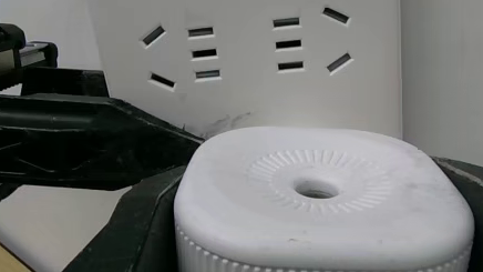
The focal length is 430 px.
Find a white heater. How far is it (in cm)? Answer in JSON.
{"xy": [322, 250], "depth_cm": 6.4}
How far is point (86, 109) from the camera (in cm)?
11.8
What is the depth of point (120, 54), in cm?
11.9
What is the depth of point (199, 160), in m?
0.093
